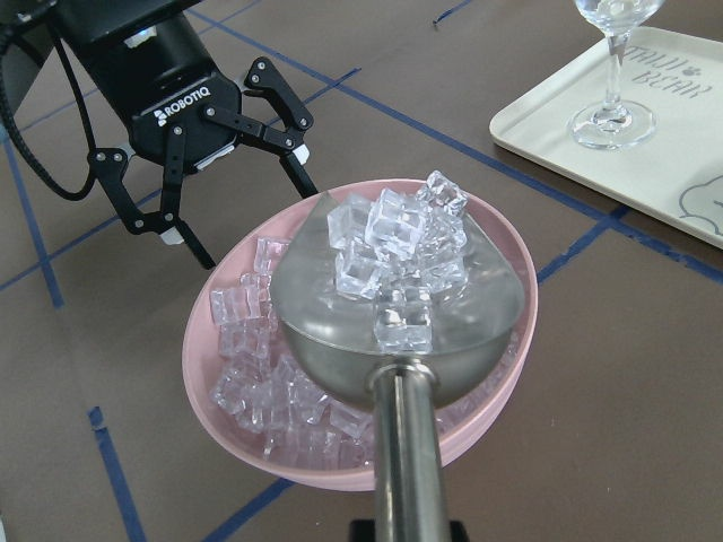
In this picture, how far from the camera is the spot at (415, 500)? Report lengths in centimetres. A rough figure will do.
11 centimetres
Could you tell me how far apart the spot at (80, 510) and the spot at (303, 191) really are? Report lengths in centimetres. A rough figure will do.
28 centimetres
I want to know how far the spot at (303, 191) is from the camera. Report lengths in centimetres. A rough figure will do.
41 centimetres
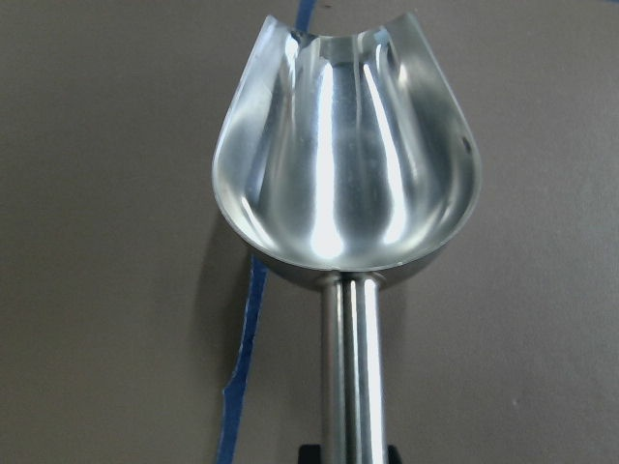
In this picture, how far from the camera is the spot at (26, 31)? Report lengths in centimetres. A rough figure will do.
26 centimetres
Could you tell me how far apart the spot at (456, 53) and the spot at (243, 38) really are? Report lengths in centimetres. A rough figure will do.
12 centimetres
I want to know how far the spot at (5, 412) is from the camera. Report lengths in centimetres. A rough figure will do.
19 centimetres
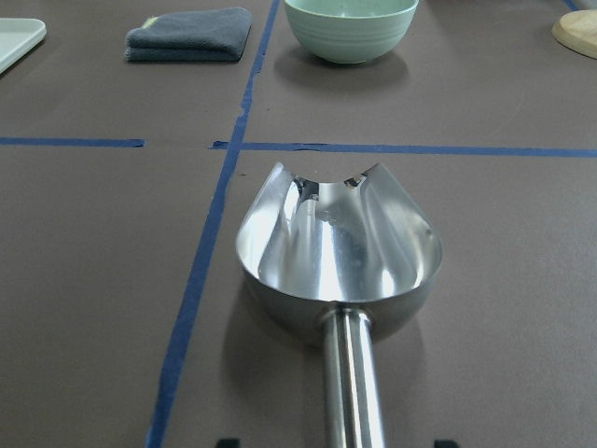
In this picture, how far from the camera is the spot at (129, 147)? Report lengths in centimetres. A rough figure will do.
34 centimetres
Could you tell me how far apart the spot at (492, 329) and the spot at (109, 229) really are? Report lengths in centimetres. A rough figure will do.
23 centimetres
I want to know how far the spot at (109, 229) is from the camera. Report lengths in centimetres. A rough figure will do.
27 centimetres
